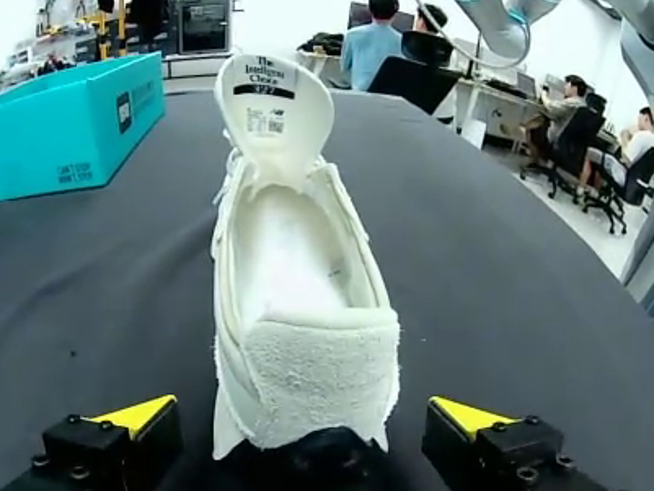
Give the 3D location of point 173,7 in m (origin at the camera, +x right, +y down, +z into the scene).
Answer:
(-1.090, -1.811, 1.931)

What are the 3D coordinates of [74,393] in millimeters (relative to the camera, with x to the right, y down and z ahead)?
(-156, 90, 157)

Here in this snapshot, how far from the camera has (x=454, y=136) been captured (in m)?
0.71

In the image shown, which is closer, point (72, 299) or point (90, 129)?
point (72, 299)

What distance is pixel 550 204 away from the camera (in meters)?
2.62

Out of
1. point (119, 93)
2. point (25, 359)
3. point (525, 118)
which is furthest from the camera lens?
point (525, 118)

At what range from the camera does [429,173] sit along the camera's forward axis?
19.40 inches

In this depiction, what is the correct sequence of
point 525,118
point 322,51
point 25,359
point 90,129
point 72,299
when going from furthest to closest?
point 525,118 > point 322,51 > point 90,129 > point 72,299 > point 25,359

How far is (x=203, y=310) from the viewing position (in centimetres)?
23.1

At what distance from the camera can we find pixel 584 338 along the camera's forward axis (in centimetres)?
25.3

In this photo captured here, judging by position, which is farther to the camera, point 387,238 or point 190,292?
point 387,238

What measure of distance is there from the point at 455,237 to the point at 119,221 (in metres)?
0.35

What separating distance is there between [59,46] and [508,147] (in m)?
4.67

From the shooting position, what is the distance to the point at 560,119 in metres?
2.51

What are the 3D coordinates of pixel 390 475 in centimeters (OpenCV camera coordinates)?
(3.6, 12.2, 15.4)

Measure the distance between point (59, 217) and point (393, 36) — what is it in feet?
6.48

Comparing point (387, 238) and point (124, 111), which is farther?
point (124, 111)

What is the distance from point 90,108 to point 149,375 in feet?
1.03

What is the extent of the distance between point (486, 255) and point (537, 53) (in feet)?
13.34

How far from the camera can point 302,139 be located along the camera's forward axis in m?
0.18

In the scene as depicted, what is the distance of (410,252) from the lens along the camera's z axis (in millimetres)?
322

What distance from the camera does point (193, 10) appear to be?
2.01 metres

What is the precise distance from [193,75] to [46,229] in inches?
114.95
